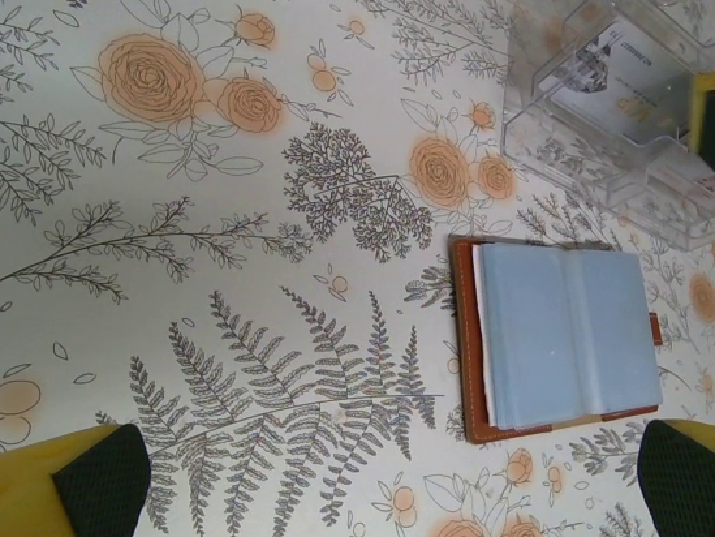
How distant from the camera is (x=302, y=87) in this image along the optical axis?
0.244 meters

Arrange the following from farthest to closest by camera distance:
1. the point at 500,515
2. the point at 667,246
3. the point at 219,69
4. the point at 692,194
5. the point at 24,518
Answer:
the point at 667,246
the point at 692,194
the point at 500,515
the point at 219,69
the point at 24,518

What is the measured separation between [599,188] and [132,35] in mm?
290

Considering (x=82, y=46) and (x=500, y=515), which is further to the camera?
(x=500, y=515)

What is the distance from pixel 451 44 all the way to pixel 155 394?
0.817ft

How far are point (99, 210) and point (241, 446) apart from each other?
104mm

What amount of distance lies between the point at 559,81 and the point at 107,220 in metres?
0.247

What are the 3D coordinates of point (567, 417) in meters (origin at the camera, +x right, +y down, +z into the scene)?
(0.113, 0.080, 0.267)

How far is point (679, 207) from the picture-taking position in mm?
359

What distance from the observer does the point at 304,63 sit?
248 millimetres

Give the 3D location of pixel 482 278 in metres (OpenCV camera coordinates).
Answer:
(0.065, 0.005, 0.261)

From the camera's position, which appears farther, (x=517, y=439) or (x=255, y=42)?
(x=517, y=439)

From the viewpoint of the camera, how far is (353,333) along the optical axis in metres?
0.231

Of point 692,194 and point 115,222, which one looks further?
point 692,194

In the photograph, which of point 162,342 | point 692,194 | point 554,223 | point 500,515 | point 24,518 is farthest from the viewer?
point 692,194

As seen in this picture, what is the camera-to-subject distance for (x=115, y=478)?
8.7 centimetres

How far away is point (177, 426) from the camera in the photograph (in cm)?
18.9

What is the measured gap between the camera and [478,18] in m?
0.318

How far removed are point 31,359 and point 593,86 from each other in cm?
30.1

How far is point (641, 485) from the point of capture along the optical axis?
0.300 feet

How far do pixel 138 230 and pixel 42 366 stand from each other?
2.25 inches

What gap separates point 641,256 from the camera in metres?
0.351

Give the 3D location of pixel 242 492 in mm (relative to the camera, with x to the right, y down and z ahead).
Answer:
(-43, 85, 195)
